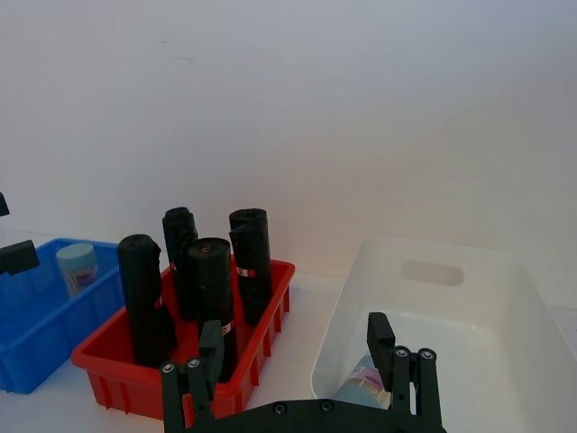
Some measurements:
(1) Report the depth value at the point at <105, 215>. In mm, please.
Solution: Around 708 millimeters.
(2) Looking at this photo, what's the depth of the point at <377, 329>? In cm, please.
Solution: Looks like 15.1 centimeters.
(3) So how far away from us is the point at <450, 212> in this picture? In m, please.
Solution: 0.523 meters from the camera.
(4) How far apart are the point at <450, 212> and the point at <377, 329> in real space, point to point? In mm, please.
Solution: approx 427 millimeters
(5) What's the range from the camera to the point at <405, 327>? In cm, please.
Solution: 48.4 centimeters from the camera.
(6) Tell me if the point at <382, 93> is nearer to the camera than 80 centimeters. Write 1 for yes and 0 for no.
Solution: 1
